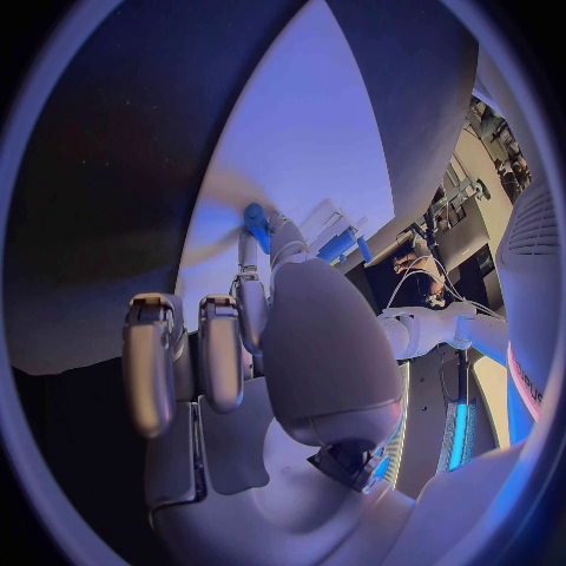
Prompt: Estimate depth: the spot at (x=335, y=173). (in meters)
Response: 0.115 m.

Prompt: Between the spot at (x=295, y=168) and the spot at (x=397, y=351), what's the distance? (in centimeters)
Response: 38.7 cm.

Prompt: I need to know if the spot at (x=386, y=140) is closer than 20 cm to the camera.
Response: Yes.

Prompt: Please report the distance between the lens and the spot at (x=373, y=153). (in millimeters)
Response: 108 mm.

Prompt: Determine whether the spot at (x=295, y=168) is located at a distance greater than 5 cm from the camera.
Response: Yes.

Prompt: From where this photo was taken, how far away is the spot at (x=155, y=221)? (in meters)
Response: 0.078 m.

